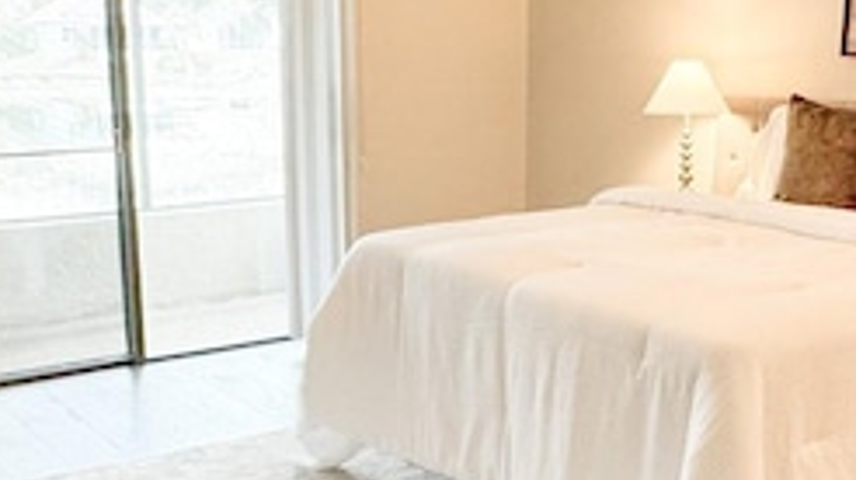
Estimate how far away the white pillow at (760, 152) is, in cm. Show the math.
Edge pixels: (786, 101), (759, 201)
Real size: about 38.0 cm
Apparent size = sqrt((786 - 759)^2 + (201 - 101)^2) = 104 px
Focal length: about 1120 px
Distance from the camera = focal length * real size / apparent size = 1120 * 38.0 / 104 = 409.2 cm
